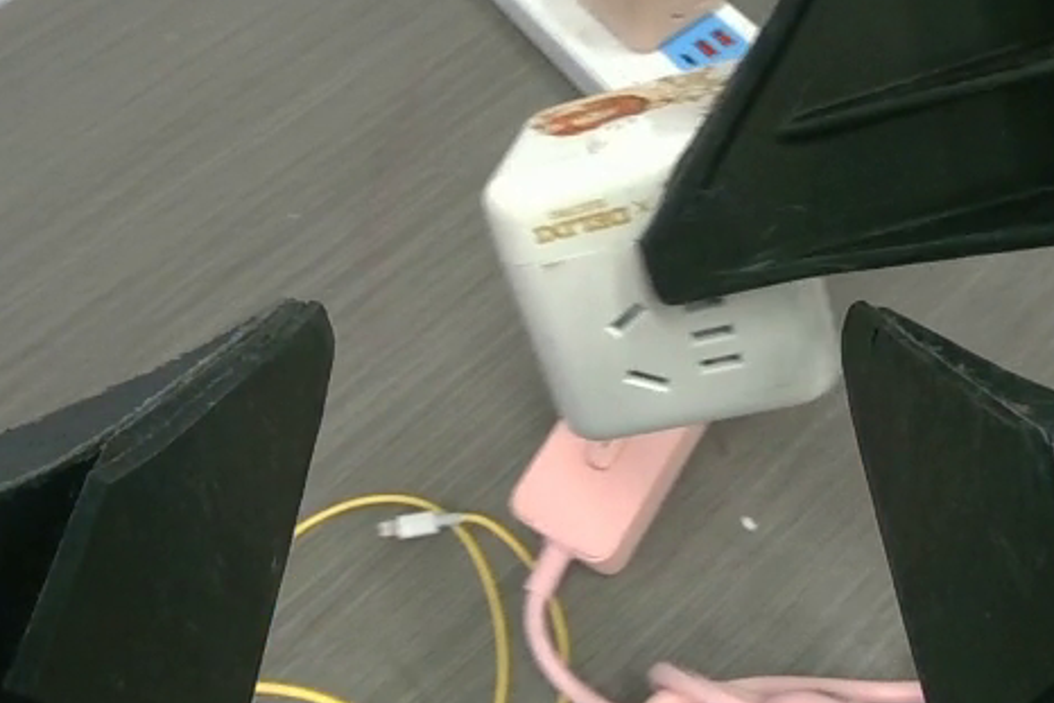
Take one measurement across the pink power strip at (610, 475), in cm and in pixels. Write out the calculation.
Real size ≈ 4.7 cm
Opposite edges: (548, 440), (661, 505)
Size in pixels = √((661 - 548)² + (505 - 440)²) = 130 px
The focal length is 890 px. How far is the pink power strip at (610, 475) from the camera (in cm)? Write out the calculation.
Distance from the camera = focal length × real size / size in pixels = 890 × 4.7 / 130 = 32.2 cm
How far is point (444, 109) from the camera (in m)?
0.45
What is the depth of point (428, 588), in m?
0.33
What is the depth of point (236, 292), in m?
0.41
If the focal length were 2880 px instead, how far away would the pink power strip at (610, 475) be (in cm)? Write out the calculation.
Distance from the camera = focal length × real size / size in pixels = 2880 × 4.7 / 130 = 104.1 cm
